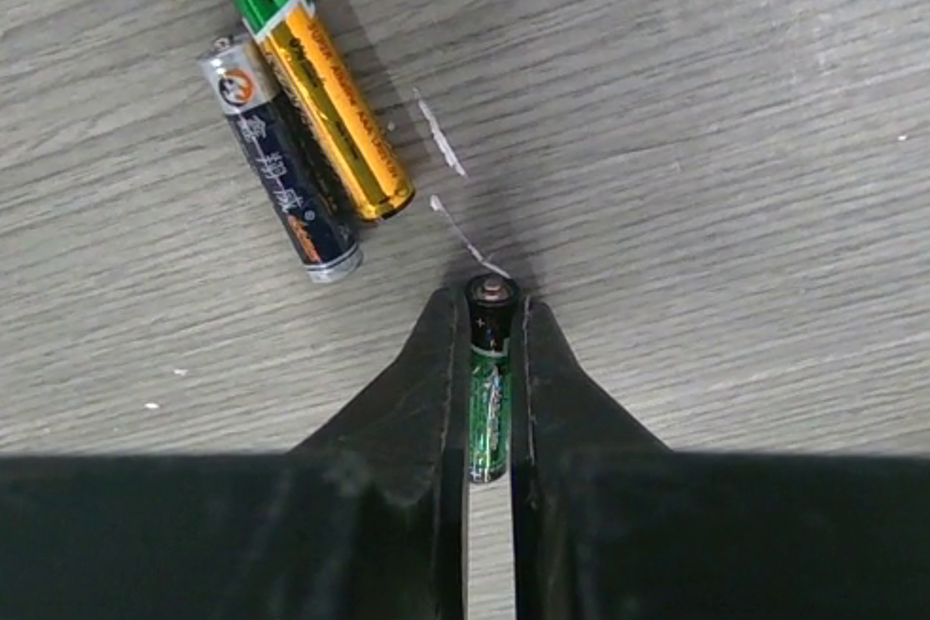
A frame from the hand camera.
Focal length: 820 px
A grasp on the purple-blue battery @ [258, 110] requires a jaw opening of about 1.0 cm.
Relative to the camera, the small dark green cylindrical battery @ [493, 291] sits at a depth of 14.0 cm.
End to end, the purple-blue battery @ [258, 110] spans about 4.2 cm.
The purple-blue battery @ [258, 110] sits 12.5 cm from the camera.
